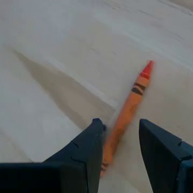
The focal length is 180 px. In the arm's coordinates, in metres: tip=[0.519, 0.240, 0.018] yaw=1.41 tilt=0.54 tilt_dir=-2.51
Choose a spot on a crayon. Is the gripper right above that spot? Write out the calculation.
Crayon: at (129, 104)
Spot straight below the gripper: (130, 122)
Gap right in the image ≈ -0.001 m
Gap up in the image ≈ 0.013 m
Image right, in the arm's axes = (cos(yaw), sin(yaw)) = (cos(1.41), sin(1.41)) = (0.160, 0.987)
Image up, in the arm's axes = (-sin(yaw), cos(yaw)) = (-0.987, 0.160)
Move = gap right × image right + gap up × image up = -0.001 × (0.160, 0.987) + 0.013 × (-0.987, 0.160) = (-0.013, 0.001) m
Goal = tip + move = (0.519, 0.240) + (-0.013, 0.001) = (0.506, 0.241) m
Distance to move = √((-0.013)² + 0.001²) = 0.013 m
Lined up (within 0.02 m)? 0.013 < 0.02, so yes
